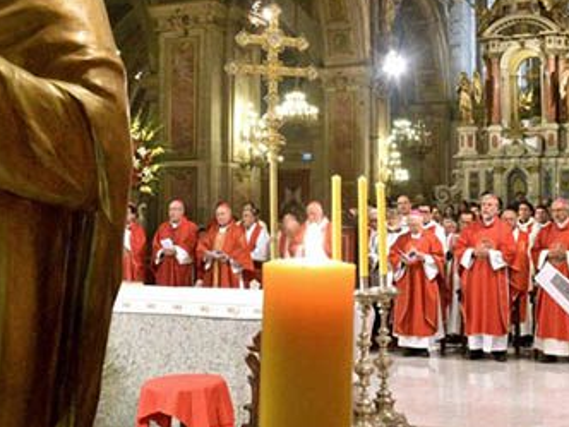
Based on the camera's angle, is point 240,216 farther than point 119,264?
Yes

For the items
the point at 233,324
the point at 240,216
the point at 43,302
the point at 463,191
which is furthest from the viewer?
the point at 463,191

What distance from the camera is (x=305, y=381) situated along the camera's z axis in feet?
4.75

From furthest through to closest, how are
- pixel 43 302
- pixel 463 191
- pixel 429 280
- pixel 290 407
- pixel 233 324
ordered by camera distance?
1. pixel 463 191
2. pixel 429 280
3. pixel 233 324
4. pixel 43 302
5. pixel 290 407

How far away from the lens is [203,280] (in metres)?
12.8

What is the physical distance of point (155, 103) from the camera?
20765 millimetres

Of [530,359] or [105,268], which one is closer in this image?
[105,268]

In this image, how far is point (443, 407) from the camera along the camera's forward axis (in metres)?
8.48

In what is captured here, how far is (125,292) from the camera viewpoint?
711 centimetres

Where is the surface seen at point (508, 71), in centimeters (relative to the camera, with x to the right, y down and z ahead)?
(532, -342, 2490)

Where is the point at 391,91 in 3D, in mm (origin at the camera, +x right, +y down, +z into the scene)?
(2521, -2893, 24487)

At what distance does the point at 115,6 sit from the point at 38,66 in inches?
757

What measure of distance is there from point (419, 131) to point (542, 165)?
290 centimetres

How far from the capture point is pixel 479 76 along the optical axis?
25103 mm

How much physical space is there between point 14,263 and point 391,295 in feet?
16.1

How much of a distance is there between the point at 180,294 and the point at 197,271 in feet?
19.5

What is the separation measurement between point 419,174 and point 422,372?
50.2ft

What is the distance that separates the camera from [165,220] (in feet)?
49.1

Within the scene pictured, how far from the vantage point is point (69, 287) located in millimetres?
1772

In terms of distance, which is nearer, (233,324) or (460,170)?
(233,324)

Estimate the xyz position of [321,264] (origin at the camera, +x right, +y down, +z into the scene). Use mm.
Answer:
(51, 72, 1490)

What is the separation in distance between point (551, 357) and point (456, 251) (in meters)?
1.58

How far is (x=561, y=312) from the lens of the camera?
11384 mm
